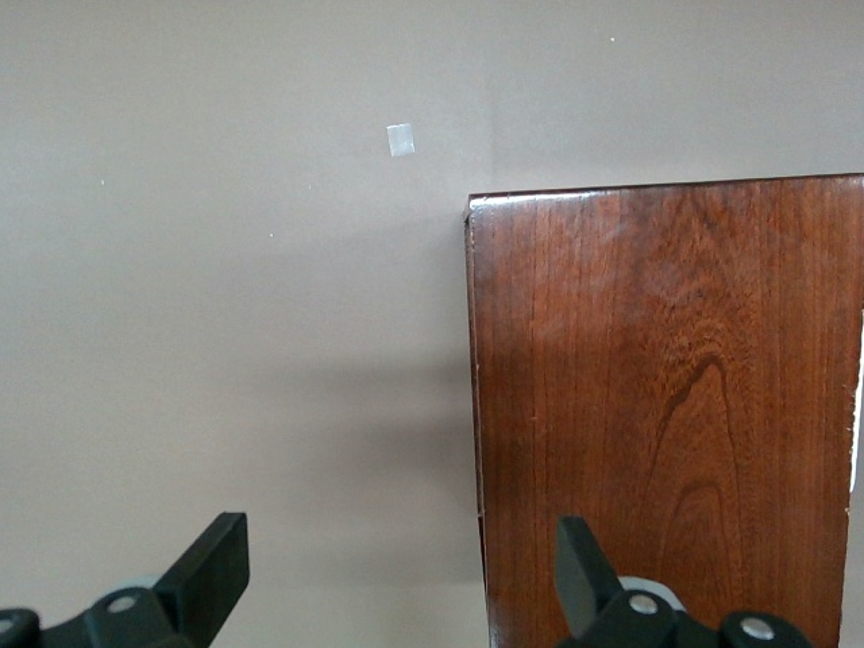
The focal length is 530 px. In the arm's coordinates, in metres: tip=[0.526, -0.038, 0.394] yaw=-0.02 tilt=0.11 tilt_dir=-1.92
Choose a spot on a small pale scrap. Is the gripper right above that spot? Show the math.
Small pale scrap: pixel (400, 135)
Going straight down, the gripper lands at: (439, 318)
Offset right in the picture ~ -0.037 m
Offset up in the picture ~ 0.186 m
Picture right, in the arm's axes = (cos(yaw), sin(yaw)) = (cos(-0.02), sin(-0.02)) = (1.000, -0.020)
Picture up, in the arm's axes = (-sin(yaw), cos(yaw)) = (0.020, 1.000)
Move = offset right * picture right + offset up * picture up = -0.037 * (1.000, -0.020) + 0.186 * (0.020, 1.000) = (-0.033, 0.187) m
Target = tip + move = (0.526, -0.038) + (-0.033, 0.187) = (0.493, 0.149) m
Distance to move = sqrt((-0.033)**2 + 0.187**2) = 0.190 m
Lined up (within 0.02 m)? 0.190 >= 0.02, so no
